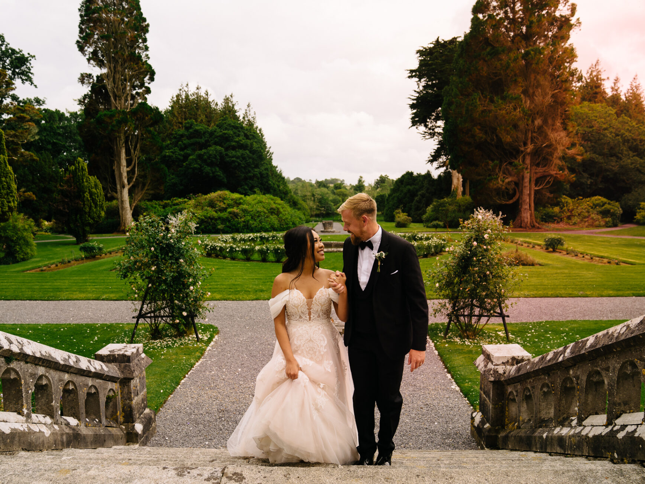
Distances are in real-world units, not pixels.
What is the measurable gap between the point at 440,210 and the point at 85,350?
82.5ft

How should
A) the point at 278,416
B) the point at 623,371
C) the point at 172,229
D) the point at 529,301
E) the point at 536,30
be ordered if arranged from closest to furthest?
the point at 623,371
the point at 278,416
the point at 172,229
the point at 529,301
the point at 536,30

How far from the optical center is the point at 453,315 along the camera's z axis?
669 centimetres

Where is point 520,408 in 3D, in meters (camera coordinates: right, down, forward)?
(1.51, 1.27, 3.02)

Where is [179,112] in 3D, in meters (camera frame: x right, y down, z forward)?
(-14.07, -12.71, 38.90)

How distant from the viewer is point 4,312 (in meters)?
8.75

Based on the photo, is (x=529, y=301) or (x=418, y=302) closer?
(x=418, y=302)

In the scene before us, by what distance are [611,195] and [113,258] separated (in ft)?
97.7

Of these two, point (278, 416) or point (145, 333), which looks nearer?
point (278, 416)

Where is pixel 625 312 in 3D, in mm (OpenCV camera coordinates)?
(6331, 1473, 8288)

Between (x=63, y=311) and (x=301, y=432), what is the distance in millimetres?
8665

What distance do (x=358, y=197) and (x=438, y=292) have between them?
4.71 m

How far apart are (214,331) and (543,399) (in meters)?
5.86

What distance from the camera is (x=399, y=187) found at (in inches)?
1483

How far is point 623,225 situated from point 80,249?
97.0 feet

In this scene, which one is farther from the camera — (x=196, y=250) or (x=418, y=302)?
(x=196, y=250)

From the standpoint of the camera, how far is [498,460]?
7.54 feet

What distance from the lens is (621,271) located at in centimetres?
1279

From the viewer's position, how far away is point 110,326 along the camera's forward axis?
299 inches

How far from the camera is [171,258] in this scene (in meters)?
6.43

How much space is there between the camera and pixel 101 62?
26.6 m

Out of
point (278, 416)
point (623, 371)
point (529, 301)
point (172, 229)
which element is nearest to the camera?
point (623, 371)

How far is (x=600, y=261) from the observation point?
15.0 meters
